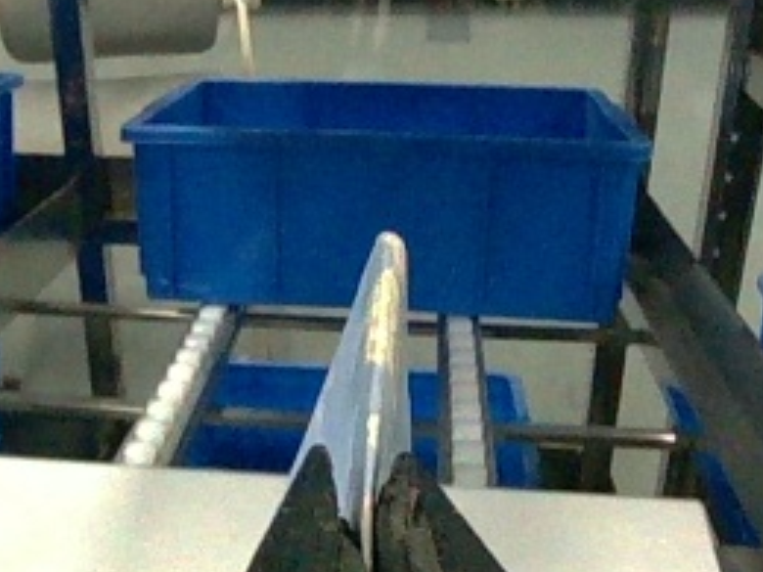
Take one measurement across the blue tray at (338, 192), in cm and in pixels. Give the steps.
Physical size ~ 44.4 cm
Endpoints: (136, 182), (632, 207)
Size in the image = sqrt((632 - 136)**2 + (207 - 182)**2) = 497 px
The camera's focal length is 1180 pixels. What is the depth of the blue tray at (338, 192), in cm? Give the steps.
Distance = focal length * physical size / size in the image = 1180 * 44.4 / 497 = 105.4 cm
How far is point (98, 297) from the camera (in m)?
1.459
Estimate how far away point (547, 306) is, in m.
1.076
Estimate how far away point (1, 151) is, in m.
1.364
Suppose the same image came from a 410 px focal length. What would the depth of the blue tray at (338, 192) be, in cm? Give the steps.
Distance = focal length * physical size / size in the image = 410 * 44.4 / 497 = 36.6 cm
